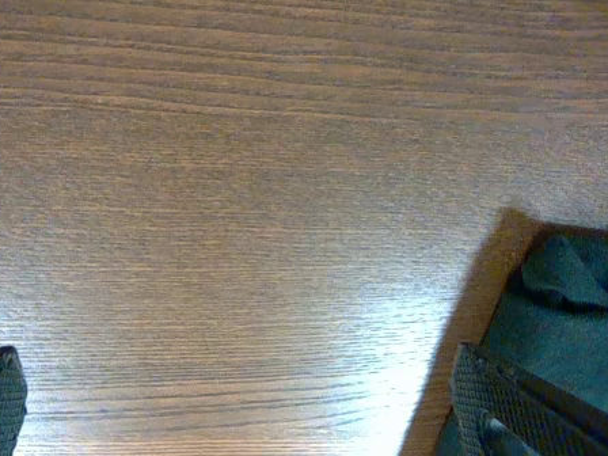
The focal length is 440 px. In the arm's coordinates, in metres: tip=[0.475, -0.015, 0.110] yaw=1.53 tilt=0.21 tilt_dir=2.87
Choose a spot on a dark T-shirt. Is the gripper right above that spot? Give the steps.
Dark T-shirt: at (592, 322)
Spot straight below the gripper: (226, 222)
Error right in the image ~ 0.186 m
Error up in the image ~ -0.050 m
Image right, in the arm's axes = (cos(yaw), sin(yaw)) = (cos(1.53), sin(1.53)) = (0.041, 0.999)
Image up, in the arm's axes = (-sin(yaw), cos(yaw)) = (-0.999, 0.041)
Move = error right * image right + error up * image up = 0.186 * (0.041, 0.999) + (-0.050) * (-0.999, 0.041) = (0.058, 0.184) m
Goal = tip + move = (0.475, -0.015) + (0.058, 0.184) = (0.533, 0.169) m
Distance to move = sqrt(0.058**2 + 0.184**2) = 0.193 m
Lined up (within 0.02 m)? 0.193 >= 0.02, so no
